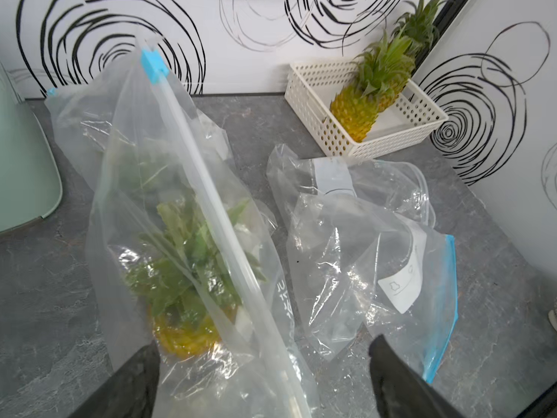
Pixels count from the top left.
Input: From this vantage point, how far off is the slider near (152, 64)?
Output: Somewhere near 127 millimetres.
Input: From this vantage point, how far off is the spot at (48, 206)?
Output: Somewhere near 323 millimetres.
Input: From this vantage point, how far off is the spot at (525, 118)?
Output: Somewhere near 610 millimetres.
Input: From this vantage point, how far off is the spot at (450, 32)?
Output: Somewhere near 712 millimetres.
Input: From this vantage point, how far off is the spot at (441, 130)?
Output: Somewhere near 772 millimetres.
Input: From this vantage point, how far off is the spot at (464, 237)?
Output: Somewhere near 577 millimetres.
